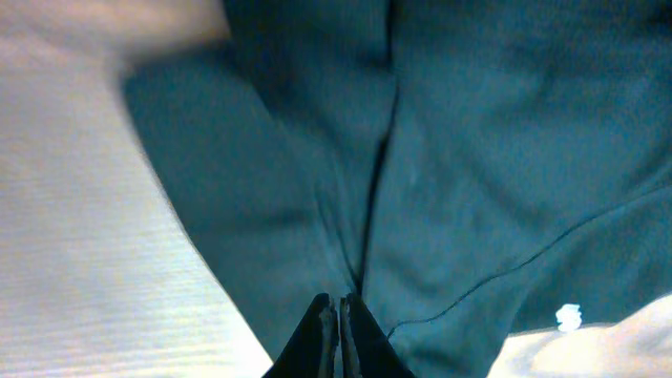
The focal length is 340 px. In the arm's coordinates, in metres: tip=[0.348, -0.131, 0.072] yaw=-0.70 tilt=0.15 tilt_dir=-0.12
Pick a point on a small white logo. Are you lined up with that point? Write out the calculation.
Small white logo: at (568, 315)
Where the gripper would land: (317, 196)
Error right in the picture ≈ 0.162 m
Error up in the picture ≈ -0.088 m
Picture right, in the arm's axes = (cos(yaw), sin(yaw)) = (cos(-0.70), sin(-0.70)) = (0.765, -0.644)
Picture up, in the arm's axes = (-sin(yaw), cos(yaw)) = (0.644, 0.765)
Move = error right * picture right + error up * picture up = 0.162 * (0.765, -0.644) + (-0.088) * (0.644, 0.765) = (0.067, -0.172) m
Target = tip + move = (0.348, -0.131) + (0.067, -0.172) = (0.415, -0.303) m
Length of the move = sqrt(0.067^2 + (-0.172)^2) = 0.185 m
Lined up (within 0.02 m)? 0.185 >= 0.02, so no
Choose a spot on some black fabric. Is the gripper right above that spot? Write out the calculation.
Black fabric: at (507, 93)
Where the gripper would land: (317, 196)
Error right in the picture ≈ 0.089 m
Error up in the picture ≈ 0.051 m
Picture right, in the arm's axes = (cos(yaw), sin(yaw)) = (cos(-0.70), sin(-0.70)) = (0.765, -0.644)
Picture up, in the arm's axes = (-sin(yaw), cos(yaw)) = (0.644, 0.765)
Move = error right * picture right + error up * picture up = 0.089 * (0.765, -0.644) + 0.051 * (0.644, 0.765) = (0.101, -0.018) m
Target = tip + move = (0.348, -0.131) + (0.101, -0.018) = (0.449, -0.149) m
Length of the move = sqrt(0.101^2 + (-0.018)^2) = 0.103 m
Lined up (within 0.02 m)? 0.103 >= 0.02, so no
